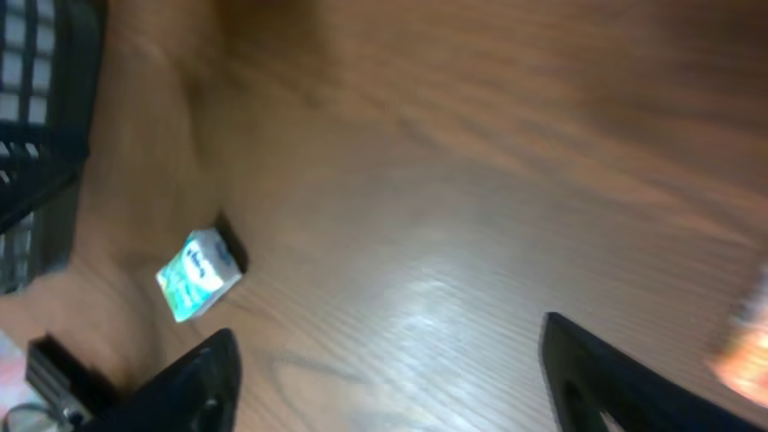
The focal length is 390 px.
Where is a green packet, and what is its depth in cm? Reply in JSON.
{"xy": [201, 274], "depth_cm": 32.0}
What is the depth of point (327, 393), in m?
0.310
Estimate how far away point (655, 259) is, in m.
0.203
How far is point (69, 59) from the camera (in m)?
0.379
